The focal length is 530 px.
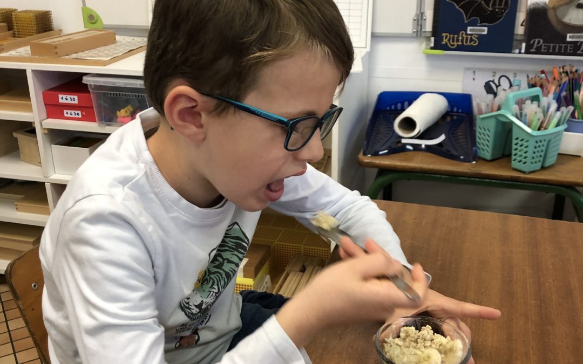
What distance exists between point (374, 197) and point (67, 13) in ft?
4.58

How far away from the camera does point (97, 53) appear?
5.61ft

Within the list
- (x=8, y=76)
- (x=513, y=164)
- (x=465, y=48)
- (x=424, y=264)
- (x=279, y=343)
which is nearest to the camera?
(x=279, y=343)

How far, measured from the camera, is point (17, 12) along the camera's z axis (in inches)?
79.7

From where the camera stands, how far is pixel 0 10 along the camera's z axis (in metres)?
2.02

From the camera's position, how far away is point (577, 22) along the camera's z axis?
5.31 ft

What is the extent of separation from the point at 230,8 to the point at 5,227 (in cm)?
190

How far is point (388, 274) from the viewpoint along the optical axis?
0.66 metres

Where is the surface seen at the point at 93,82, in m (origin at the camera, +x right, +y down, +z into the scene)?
(-0.62, -0.31, 1.64)

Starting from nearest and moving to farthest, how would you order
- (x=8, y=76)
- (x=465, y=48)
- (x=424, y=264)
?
1. (x=424, y=264)
2. (x=465, y=48)
3. (x=8, y=76)

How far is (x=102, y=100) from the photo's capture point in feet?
5.55

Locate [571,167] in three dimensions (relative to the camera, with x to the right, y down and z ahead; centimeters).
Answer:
(79, -4, 149)

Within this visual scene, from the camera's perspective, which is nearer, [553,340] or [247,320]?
[553,340]

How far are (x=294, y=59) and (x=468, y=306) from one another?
0.41m

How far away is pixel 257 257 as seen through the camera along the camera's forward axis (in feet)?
5.60

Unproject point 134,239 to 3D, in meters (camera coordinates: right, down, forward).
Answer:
(-0.20, 0.07, 0.68)

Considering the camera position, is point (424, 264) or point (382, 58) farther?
point (382, 58)

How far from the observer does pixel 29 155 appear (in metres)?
1.93

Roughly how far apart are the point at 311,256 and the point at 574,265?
102 centimetres

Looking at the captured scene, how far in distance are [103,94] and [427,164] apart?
40.7 inches

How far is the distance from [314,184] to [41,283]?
0.51m

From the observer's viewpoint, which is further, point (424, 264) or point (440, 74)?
point (440, 74)

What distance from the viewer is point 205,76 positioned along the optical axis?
2.11 ft
